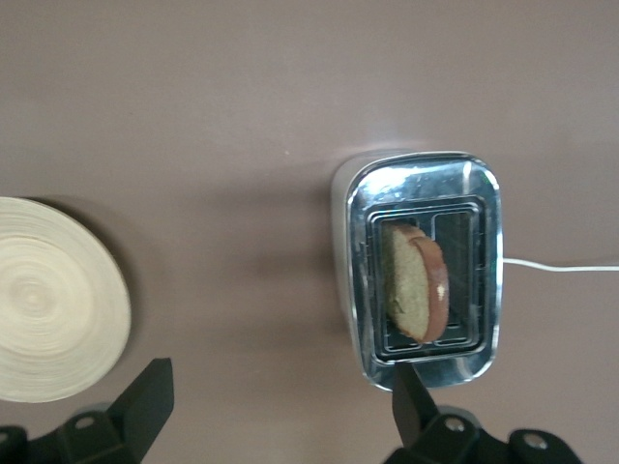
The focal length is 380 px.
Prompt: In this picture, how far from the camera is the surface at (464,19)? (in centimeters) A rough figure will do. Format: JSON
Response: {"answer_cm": 49}

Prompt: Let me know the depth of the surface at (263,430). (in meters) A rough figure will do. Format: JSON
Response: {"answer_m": 0.61}

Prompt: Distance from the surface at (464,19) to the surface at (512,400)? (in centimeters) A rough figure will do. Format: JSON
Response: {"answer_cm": 59}

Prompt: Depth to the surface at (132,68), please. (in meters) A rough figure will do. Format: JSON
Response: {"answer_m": 0.49}

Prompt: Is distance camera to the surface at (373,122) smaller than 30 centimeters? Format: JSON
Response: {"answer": false}

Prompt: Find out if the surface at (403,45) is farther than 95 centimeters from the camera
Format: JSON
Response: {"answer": false}

